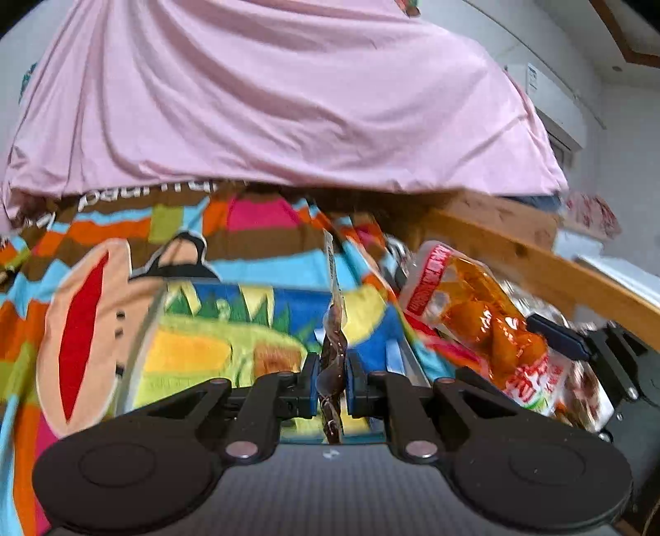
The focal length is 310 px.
Q: For this image, determine the depth of the tray seen at [215, 342].
A: 39.0 centimetres
Q: How far back from the lens is the bedspread seen at [124, 231]?
A: 44.2 centimetres
Q: What's the camera depth reading for the spot at [221, 151]?
A: 57.6 centimetres
Q: How far from the camera would you say the thin packet seen at [334, 330] is?
A: 15.1 centimetres
Q: Between the spot at [543, 86] and the spot at [477, 476], which is further from where the shot was taken?
A: The spot at [543, 86]
Q: camera to the spot at [445, 356] distance pls
A: 39.0 centimetres
Q: Camera-wise, the spot at [359, 283] or the spot at [350, 205], which is closer?
A: The spot at [359, 283]
Q: Find out if the spot at [361, 208] is farther than 100 centimetres from the camera
(yes/no)
A: No
